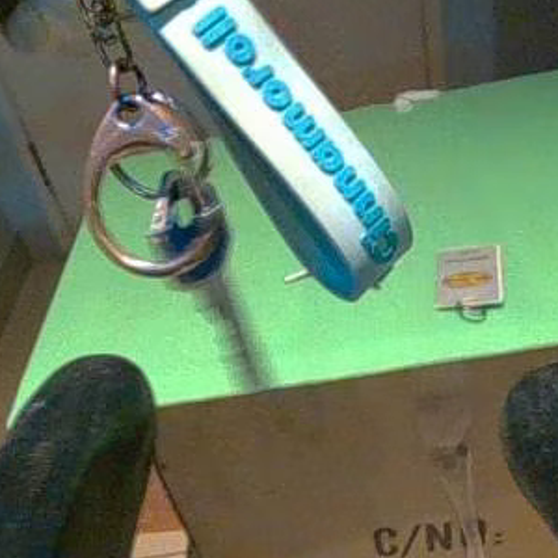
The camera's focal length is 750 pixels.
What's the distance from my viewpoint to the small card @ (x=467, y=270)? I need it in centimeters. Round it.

60 centimeters

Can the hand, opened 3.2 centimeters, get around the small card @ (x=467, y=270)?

Nope

